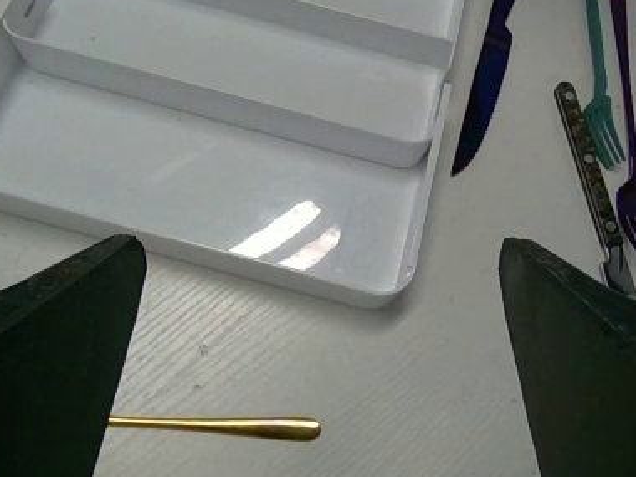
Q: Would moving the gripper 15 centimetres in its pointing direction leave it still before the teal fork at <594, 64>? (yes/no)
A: yes
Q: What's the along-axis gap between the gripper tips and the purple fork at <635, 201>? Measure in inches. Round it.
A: 7 inches
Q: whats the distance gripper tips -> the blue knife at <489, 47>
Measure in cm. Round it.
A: 34 centimetres
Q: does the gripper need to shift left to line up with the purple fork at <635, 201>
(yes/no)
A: no
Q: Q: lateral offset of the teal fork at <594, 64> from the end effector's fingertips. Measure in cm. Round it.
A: right: 18 centimetres
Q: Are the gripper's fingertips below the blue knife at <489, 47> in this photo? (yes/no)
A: yes
